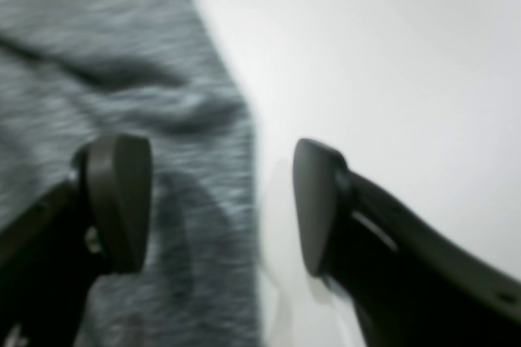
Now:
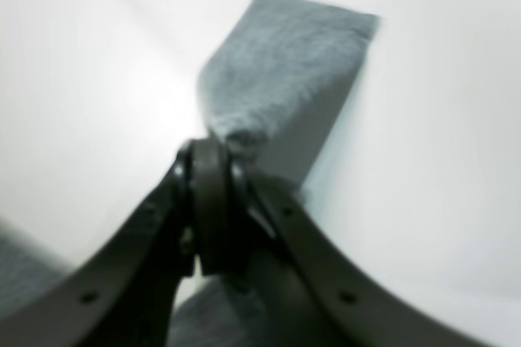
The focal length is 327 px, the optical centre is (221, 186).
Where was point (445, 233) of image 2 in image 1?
[292, 217]
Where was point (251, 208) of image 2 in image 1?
on the gripper
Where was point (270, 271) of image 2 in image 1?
on the gripper
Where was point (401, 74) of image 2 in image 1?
out of view
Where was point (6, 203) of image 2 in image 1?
out of view
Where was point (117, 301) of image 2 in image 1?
on the gripper
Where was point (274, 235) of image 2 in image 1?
on the gripper
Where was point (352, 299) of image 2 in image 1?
on the gripper
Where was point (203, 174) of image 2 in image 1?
moved
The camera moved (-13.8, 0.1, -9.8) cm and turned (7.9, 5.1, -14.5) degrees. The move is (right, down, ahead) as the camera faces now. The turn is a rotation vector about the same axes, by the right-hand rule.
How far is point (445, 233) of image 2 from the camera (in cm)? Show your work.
Match in image 1: (292, 217)
Lens distortion: small
Corrected for the turn = (292, 217) rotated by (-7.9, -5.1, 14.5) degrees = (248, 276)
Shift in x = 248 - 445 = -197 px
Pixels from centre = 248 - 221 = 27 px
Depth = (focal length * move right - pixels from centre * move ahead) / shift = (327 * (-13.8) - 27 * (-9.8)) / (-197) = (-4512.6 - (-264.6)) / (-197) = -4248 / (-197) = 21.6 cm
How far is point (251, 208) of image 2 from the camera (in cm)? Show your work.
Match in image 1: it moves with the camera, so can't triangulate
Depth: about 9.0 cm
